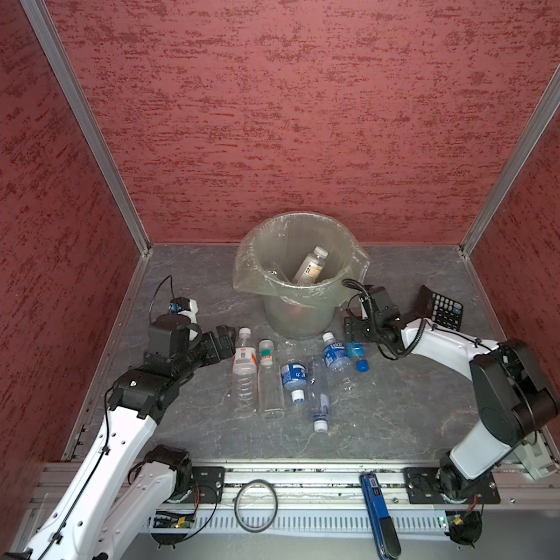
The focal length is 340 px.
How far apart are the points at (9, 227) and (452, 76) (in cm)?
104.1
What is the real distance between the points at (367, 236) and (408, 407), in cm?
60.2
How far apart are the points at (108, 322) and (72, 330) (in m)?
0.177
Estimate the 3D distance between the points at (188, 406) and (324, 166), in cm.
77.2
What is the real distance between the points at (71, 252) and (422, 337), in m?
0.861
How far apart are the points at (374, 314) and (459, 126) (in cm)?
58.9
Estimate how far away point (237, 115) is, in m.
0.894
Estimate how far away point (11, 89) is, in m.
0.682
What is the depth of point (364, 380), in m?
0.919
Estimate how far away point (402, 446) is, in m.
0.815
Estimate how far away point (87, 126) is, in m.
0.906
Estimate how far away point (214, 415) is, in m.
0.865
